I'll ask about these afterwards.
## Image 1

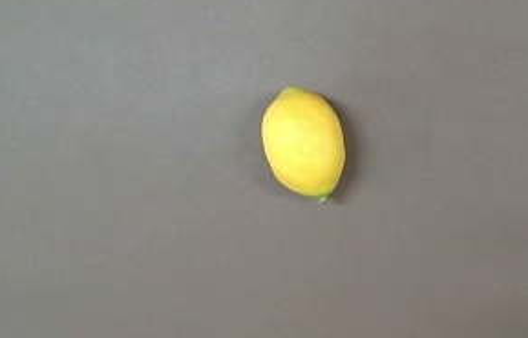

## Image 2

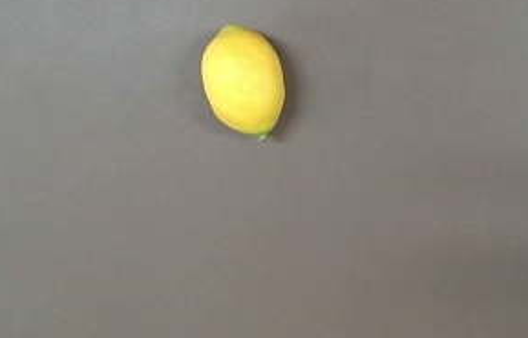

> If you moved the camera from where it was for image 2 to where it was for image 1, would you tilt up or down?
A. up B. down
A. up
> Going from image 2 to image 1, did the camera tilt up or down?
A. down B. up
B. up
